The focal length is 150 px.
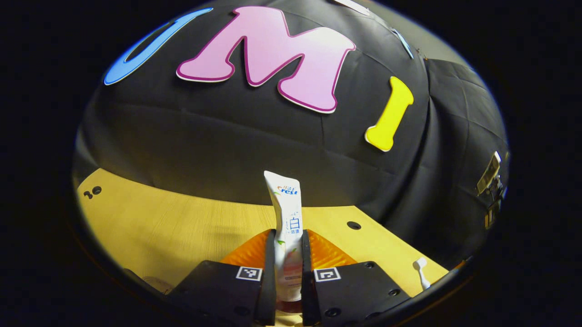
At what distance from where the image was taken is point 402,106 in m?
0.36

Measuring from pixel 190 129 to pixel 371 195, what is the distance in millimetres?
648

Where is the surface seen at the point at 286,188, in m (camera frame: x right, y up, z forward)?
(-0.004, -0.023, 0.137)

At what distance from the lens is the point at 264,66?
8.73 inches

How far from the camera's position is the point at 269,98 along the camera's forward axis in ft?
0.88

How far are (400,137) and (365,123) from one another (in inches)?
8.50

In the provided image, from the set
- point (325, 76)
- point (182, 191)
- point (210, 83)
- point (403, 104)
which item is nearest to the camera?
point (210, 83)

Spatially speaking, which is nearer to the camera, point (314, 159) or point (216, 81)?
point (216, 81)

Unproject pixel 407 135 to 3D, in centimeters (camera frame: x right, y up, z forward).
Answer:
(47.7, 14.6, 43.9)

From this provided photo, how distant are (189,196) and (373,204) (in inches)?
27.62

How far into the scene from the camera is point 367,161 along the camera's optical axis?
428 mm

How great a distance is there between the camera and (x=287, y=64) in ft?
0.77

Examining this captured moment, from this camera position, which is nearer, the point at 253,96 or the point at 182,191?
the point at 253,96

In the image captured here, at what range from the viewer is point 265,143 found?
315 millimetres

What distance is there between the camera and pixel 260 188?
0.37 metres

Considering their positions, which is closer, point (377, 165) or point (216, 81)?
point (216, 81)

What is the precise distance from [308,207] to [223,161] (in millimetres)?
303

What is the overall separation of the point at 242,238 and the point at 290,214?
207mm

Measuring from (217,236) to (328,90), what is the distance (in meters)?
0.44

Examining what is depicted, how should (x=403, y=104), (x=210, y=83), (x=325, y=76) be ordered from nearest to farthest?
(x=210, y=83), (x=325, y=76), (x=403, y=104)

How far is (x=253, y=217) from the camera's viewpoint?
33.9 centimetres

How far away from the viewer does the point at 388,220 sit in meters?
0.61

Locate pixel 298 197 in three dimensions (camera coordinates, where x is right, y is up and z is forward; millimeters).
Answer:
(7, -33, 138)
